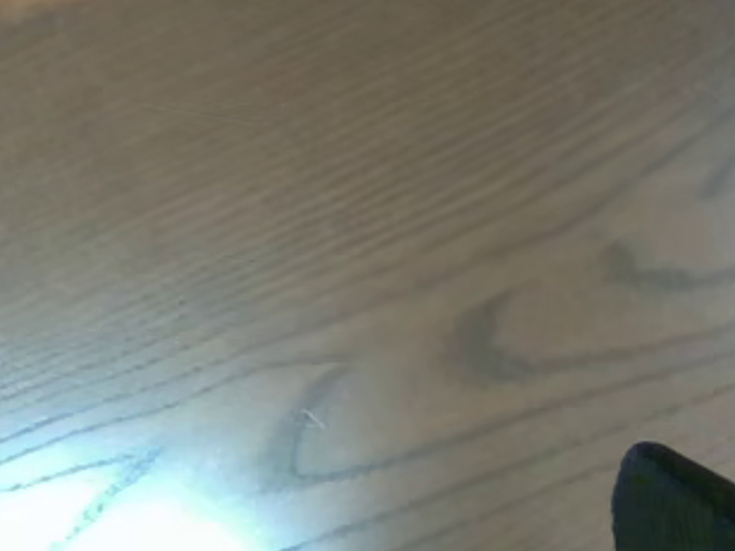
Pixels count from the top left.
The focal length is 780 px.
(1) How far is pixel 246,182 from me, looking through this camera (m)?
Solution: Roughly 0.314 m from the viewpoint.
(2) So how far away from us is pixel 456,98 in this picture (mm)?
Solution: It's 331 mm away.
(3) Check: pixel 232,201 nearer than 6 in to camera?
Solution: no
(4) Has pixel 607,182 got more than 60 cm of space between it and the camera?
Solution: no
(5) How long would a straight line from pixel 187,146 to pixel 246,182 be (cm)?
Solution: 2.8 cm or so.
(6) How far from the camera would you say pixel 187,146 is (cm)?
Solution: 30.6 cm or so.
